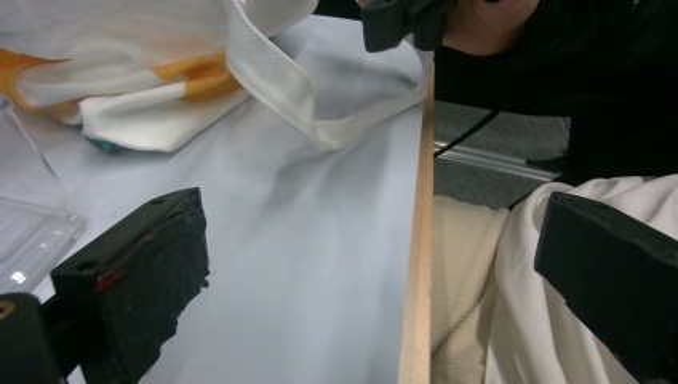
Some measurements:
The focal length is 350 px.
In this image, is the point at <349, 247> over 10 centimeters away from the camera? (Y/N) Y
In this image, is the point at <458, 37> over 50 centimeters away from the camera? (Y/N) N
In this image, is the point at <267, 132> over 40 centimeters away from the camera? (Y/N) N
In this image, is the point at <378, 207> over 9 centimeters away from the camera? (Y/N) Y
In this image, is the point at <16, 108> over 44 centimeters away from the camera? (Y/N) N
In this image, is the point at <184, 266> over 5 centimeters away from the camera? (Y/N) Y
